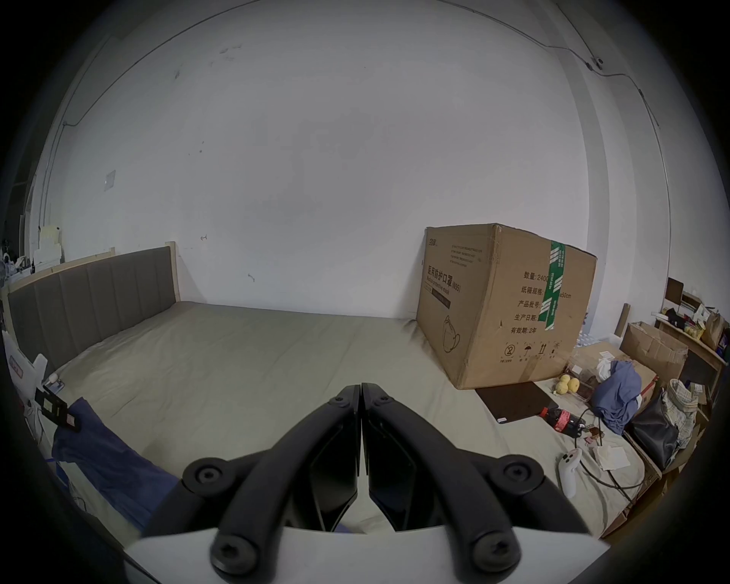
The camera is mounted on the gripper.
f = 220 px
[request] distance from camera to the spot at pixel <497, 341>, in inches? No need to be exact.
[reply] 22 inches
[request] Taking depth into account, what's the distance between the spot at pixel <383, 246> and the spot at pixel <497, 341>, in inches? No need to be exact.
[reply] 28 inches
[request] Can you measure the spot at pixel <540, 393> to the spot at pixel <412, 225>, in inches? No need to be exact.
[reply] 37 inches
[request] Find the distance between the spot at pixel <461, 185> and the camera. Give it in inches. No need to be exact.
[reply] 39 inches
